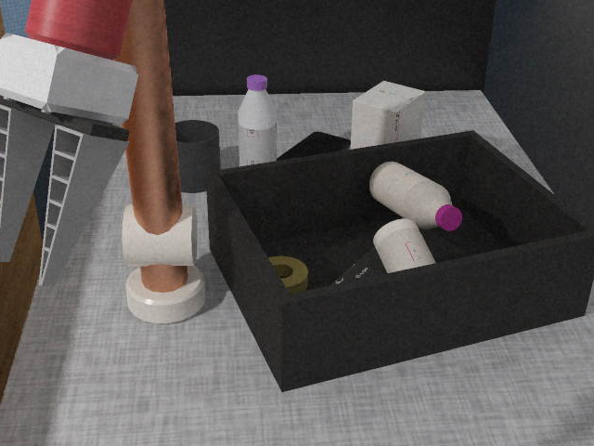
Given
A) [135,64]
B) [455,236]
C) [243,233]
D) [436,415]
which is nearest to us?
[135,64]

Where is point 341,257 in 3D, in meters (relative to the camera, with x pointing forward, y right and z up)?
(1.126, 0.060, -0.047)

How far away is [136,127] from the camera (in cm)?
87.0

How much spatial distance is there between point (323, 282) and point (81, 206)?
66.7 cm

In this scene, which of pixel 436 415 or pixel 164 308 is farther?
pixel 164 308

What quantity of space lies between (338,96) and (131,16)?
2.788ft

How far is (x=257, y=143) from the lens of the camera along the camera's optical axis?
1246mm

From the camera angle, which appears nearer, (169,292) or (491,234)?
(169,292)

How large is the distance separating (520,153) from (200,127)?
1.781ft

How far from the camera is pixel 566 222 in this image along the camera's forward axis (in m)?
1.01

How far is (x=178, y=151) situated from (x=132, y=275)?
274mm

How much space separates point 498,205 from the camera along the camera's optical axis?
3.764 feet

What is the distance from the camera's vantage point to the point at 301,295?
2.813 feet

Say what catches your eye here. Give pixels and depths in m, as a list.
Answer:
- bottle (414,197): 1.031 m
- mug (197,153): 1.245 m

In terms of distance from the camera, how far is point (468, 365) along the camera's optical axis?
0.95 metres

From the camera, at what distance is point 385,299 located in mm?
892

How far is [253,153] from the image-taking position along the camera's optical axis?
4.119 ft

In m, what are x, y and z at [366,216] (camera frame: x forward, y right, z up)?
(1.196, 0.100, 0.010)
